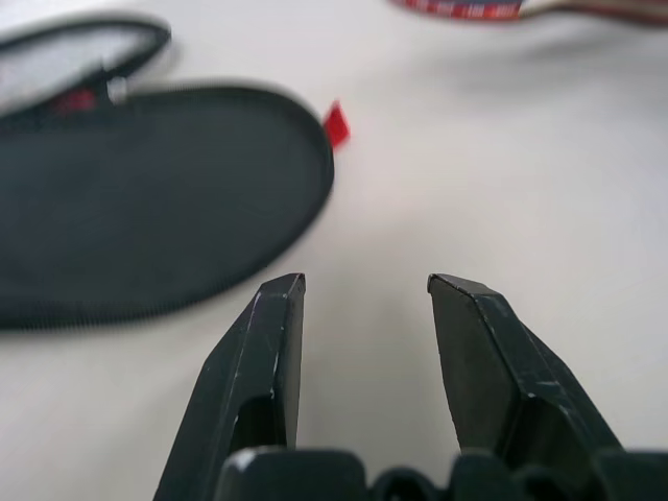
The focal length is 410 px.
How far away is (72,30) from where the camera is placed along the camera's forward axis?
0.344 meters

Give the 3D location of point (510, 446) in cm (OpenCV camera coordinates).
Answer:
(2.8, 3.1, 6.5)

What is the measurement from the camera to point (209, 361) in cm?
6.7

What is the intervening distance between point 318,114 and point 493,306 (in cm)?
18.3

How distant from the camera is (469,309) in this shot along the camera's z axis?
7.8 centimetres

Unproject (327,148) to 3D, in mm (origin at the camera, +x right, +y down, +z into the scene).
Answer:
(-4, -52, 208)

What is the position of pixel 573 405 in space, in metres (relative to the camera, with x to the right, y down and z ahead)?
(0.036, 0.023, 0.061)

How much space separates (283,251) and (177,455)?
11.3 cm

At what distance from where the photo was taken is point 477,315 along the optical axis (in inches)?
2.96

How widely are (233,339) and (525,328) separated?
51 mm

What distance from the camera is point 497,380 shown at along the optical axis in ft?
0.217

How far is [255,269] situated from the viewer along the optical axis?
160mm

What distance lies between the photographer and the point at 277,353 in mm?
66

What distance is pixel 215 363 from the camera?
67 mm

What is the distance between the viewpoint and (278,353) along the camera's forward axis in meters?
0.066
